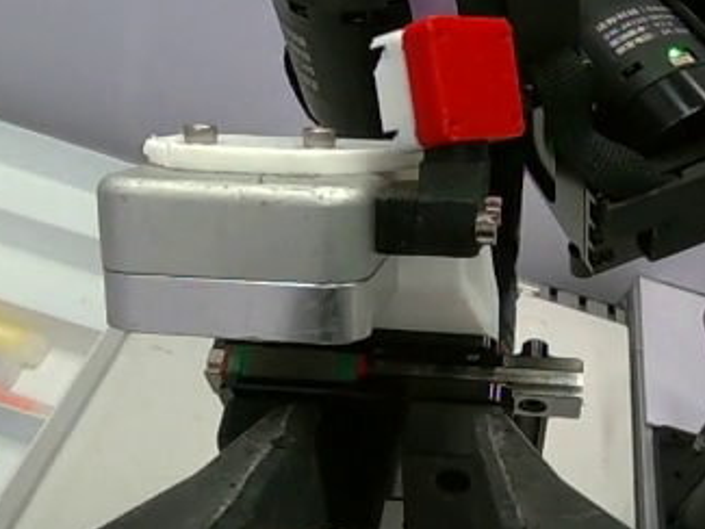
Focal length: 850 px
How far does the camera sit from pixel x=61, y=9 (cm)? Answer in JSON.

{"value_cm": 76.3}

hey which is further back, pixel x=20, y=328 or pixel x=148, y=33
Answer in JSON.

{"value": "pixel x=148, y=33"}

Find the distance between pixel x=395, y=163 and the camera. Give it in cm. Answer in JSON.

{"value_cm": 13.4}

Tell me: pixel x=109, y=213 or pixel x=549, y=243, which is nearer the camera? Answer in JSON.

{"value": "pixel x=109, y=213"}

